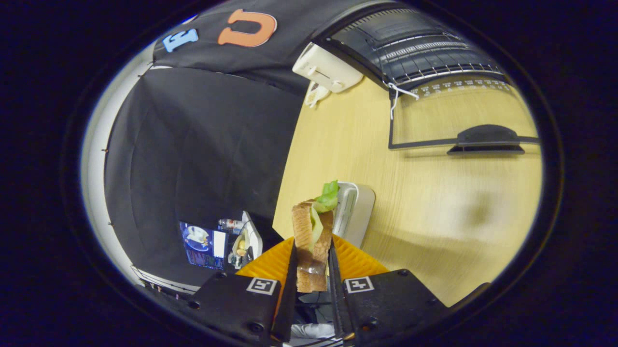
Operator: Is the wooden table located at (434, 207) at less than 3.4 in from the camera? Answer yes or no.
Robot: No
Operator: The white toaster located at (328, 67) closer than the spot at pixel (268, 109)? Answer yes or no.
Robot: Yes
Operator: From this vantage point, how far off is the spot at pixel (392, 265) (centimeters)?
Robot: 14 cm
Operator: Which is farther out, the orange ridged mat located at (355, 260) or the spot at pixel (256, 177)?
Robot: The spot at pixel (256, 177)
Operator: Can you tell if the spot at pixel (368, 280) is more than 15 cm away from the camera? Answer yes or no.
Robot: No
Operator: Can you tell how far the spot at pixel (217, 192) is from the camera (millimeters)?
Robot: 670 mm
